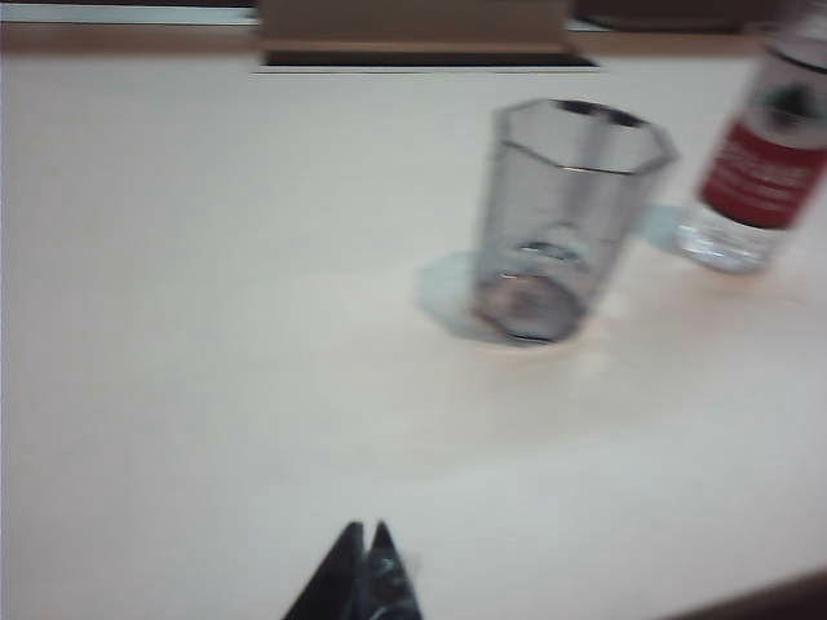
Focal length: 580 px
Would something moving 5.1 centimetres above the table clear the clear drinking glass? No
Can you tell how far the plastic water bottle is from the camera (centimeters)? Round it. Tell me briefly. It's about 33 centimetres away.
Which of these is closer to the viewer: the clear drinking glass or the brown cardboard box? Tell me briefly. I'd say the clear drinking glass.
